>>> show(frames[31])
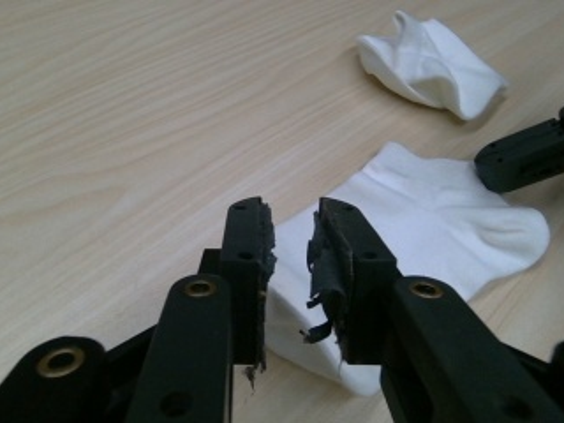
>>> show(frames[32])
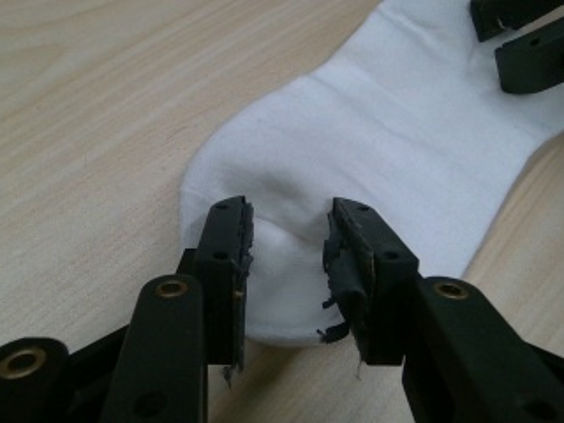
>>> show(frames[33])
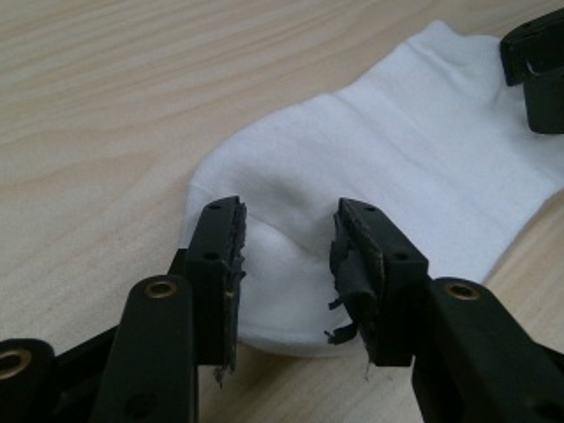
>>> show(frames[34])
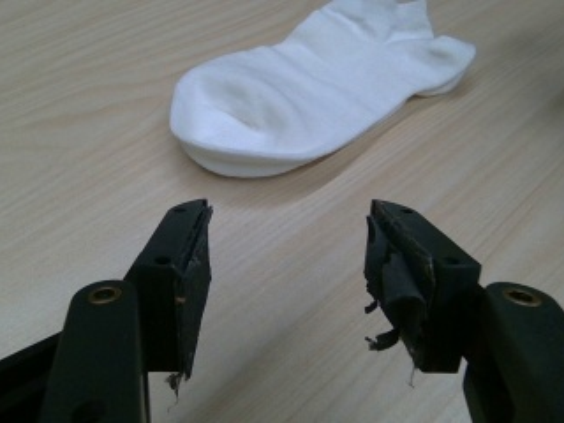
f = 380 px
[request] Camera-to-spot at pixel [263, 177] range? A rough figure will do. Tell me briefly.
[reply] 181 millimetres or so.
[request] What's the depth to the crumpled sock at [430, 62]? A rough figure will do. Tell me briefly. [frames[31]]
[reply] About 251 millimetres from the camera.
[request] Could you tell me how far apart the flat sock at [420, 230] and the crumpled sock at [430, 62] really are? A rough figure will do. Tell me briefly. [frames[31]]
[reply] 121 millimetres
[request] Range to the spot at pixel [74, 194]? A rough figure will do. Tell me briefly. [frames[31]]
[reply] I'd say 183 millimetres.
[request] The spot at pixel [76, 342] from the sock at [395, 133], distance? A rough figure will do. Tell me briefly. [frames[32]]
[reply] Straight line: 121 millimetres.
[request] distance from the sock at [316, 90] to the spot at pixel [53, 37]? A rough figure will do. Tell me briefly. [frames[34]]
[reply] That's roughly 157 millimetres.
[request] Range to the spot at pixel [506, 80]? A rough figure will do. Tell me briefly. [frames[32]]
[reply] The camera is 160 millimetres from the spot at pixel [506, 80].
